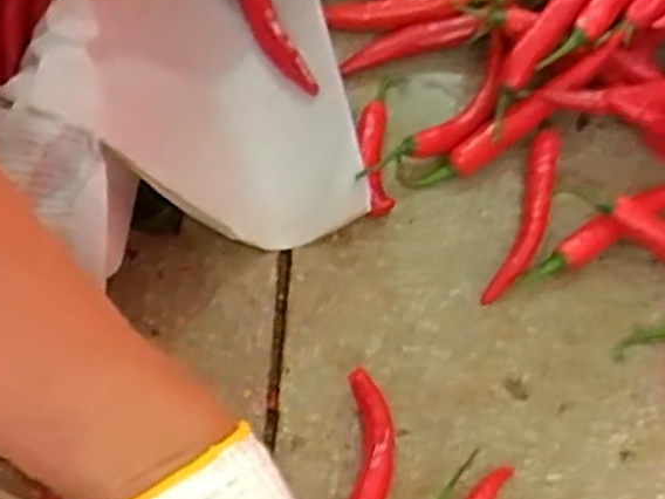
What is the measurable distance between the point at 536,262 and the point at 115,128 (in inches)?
11.03

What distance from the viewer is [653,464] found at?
533 mm

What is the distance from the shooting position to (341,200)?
0.59m

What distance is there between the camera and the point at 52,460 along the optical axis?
0.32 m

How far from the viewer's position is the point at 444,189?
623 mm

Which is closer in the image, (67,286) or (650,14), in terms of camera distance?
(67,286)

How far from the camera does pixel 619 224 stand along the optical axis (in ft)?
1.95

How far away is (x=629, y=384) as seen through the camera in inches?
21.98

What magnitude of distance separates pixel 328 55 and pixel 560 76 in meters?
0.16

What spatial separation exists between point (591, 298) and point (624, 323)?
1.01 inches

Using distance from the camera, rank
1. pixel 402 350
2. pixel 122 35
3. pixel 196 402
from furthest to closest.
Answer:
pixel 402 350, pixel 122 35, pixel 196 402

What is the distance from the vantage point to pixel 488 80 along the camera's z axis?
649mm

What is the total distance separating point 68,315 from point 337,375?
26.4 centimetres

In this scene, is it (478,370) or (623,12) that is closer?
(478,370)

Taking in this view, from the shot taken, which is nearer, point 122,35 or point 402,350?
point 122,35

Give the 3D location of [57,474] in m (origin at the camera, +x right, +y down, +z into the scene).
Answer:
(-0.098, 0.081, 0.320)

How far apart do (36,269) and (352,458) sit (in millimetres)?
280

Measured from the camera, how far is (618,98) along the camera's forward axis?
61.8 centimetres

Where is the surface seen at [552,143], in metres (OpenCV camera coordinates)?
(0.149, -0.072, 0.628)

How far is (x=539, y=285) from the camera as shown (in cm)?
58.2

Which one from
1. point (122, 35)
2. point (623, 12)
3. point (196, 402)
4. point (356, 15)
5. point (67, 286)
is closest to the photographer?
point (67, 286)

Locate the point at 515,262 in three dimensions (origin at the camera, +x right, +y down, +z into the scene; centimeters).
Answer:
(11.7, 0.9, 58.4)

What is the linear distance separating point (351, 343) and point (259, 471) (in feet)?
0.73
